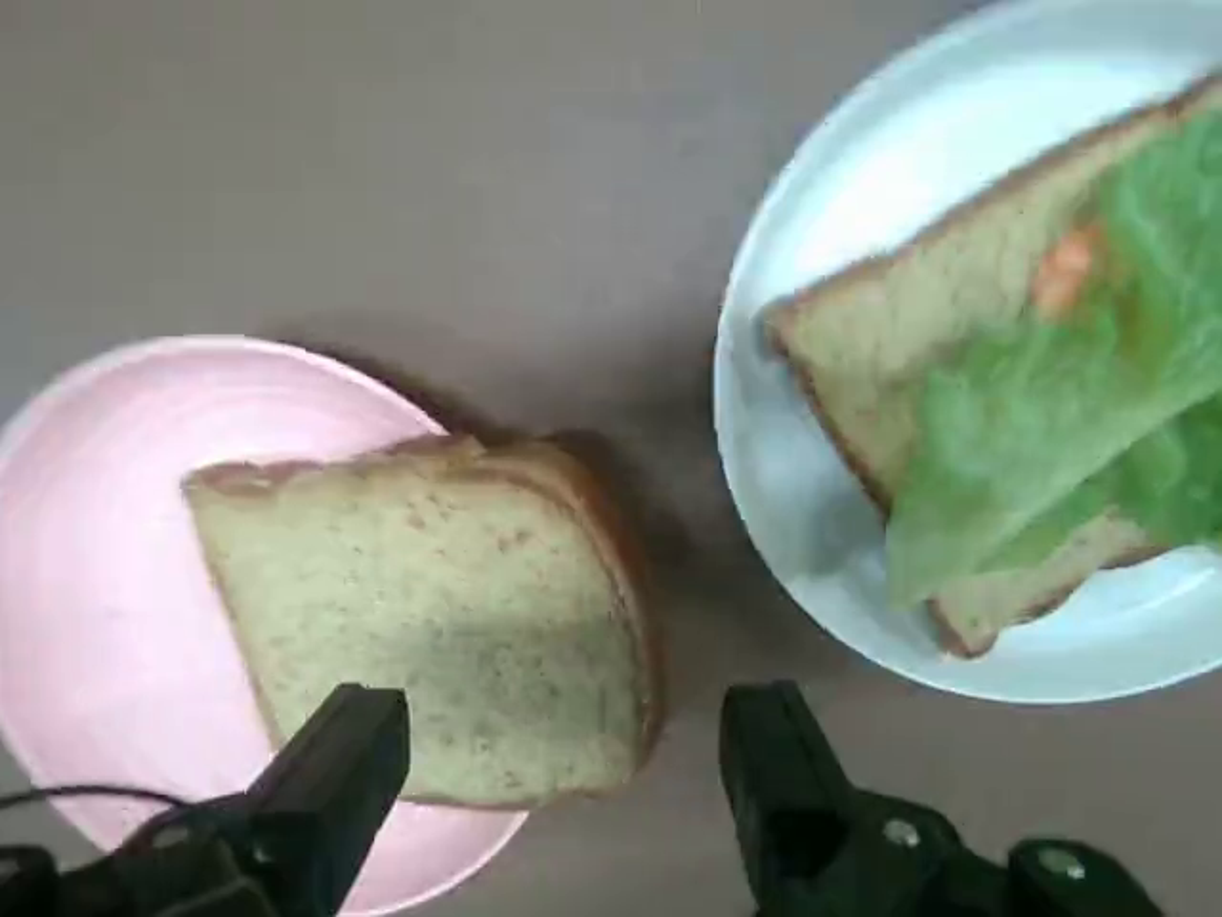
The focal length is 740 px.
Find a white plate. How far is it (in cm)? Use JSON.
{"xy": [802, 476], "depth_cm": 21.4}
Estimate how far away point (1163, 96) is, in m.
0.182
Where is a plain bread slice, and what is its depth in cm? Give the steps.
Location: (432, 621)
Edges: (403, 441), (454, 803)
Apparent size = √((454 − 403)² + (803 − 441)²) = 366 px
True size ≈ 10.7 cm
Depth = focal length × true size ÷ apparent size = 740 × 10.7 ÷ 366 = 21.6 cm
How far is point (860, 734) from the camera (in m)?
0.243
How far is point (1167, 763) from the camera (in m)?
0.233
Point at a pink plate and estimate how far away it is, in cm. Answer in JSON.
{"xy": [94, 553], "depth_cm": 25.0}
